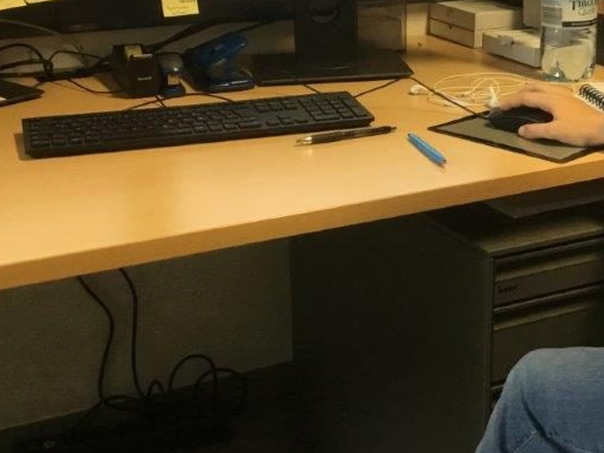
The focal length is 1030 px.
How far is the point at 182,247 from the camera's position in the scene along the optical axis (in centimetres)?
104

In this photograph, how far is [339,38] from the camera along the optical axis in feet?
5.44

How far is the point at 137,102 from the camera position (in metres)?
1.50

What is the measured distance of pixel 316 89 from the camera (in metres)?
1.55

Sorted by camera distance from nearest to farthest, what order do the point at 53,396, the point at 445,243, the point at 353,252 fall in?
the point at 445,243
the point at 353,252
the point at 53,396

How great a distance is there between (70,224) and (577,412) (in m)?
0.54

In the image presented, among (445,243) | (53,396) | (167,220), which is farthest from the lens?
(53,396)

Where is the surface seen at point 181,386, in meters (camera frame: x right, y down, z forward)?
(-0.23, 0.31, 2.04)

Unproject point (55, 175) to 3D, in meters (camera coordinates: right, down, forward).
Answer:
(-0.29, -0.06, 1.22)

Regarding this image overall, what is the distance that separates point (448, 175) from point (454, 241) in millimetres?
133

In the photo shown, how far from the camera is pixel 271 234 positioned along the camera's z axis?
107cm

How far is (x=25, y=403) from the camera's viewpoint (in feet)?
6.32

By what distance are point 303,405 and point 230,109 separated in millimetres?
738

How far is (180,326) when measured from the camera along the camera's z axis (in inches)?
78.5

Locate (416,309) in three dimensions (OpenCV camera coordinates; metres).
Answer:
(0.16, 0.11, 1.41)

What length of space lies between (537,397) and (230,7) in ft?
3.17

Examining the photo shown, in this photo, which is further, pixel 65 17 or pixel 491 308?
pixel 65 17

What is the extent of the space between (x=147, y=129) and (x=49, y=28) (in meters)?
0.43

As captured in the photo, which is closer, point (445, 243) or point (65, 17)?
point (445, 243)

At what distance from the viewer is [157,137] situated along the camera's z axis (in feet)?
4.29

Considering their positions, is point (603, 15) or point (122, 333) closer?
point (603, 15)

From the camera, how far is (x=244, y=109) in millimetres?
1395

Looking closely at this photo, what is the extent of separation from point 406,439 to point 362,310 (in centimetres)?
21
